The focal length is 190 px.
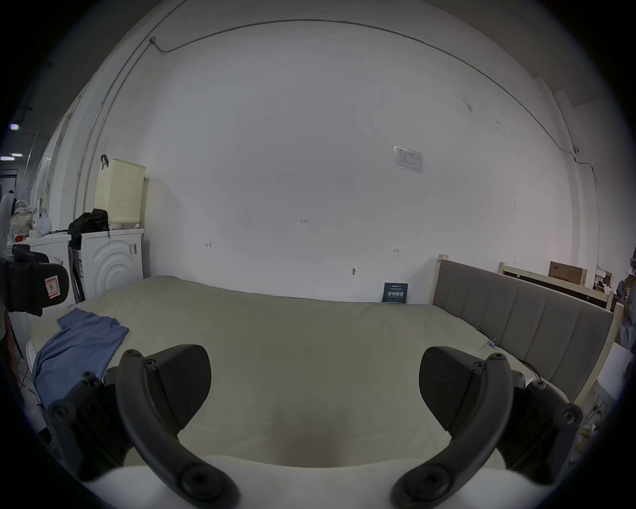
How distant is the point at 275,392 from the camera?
0.38 meters

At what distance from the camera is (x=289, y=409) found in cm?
33.1

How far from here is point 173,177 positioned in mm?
1057

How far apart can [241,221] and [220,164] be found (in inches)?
17.19

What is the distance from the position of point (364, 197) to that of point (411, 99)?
952mm

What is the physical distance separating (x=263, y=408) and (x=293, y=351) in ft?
0.83

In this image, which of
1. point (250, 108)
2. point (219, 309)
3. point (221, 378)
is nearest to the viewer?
point (221, 378)

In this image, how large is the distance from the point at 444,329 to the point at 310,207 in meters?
0.98

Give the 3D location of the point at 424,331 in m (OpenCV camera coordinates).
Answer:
(0.478, 0.343, 0.714)

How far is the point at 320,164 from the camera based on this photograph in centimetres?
107.8

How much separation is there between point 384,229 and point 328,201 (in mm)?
394

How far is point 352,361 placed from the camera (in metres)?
0.53

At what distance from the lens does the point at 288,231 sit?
3.684 ft

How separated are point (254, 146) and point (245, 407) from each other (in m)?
1.30

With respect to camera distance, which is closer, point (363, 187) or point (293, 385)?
point (293, 385)

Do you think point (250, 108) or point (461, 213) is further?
point (461, 213)

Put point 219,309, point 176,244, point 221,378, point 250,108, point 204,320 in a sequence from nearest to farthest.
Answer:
point 221,378
point 204,320
point 219,309
point 250,108
point 176,244

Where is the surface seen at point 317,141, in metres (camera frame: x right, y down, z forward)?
(-0.002, -0.721, 1.057)

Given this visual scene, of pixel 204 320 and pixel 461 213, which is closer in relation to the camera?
pixel 204 320

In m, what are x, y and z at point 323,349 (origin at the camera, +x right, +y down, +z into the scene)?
(0.018, 0.322, 0.595)

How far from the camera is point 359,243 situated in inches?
44.90

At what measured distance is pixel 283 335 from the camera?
0.66 metres

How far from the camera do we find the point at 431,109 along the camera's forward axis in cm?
101.5
